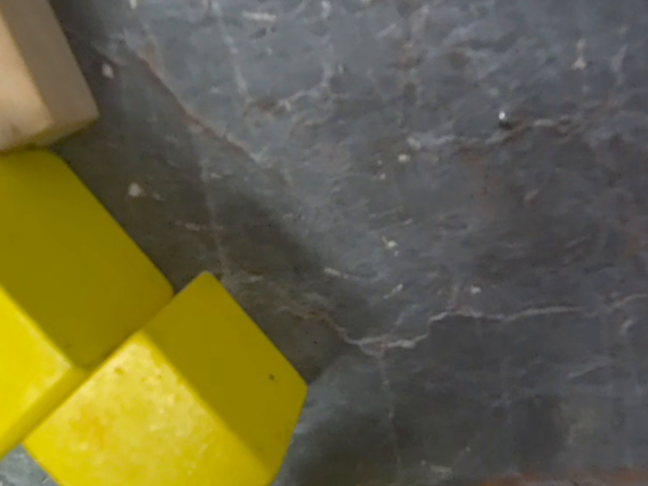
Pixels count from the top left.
I'd like the distance from the camera to the point at [602, 414].
Answer:
9.6 cm
which one closer to camera, the point at [130, 382] or the point at [524, 409]?
Answer:
The point at [130, 382]
What's the camera's distance to the point at [273, 188]?
Answer:
9.5 cm
From this vantage point, how far off is the point at [525, 278]?
Answer:
9.3 cm
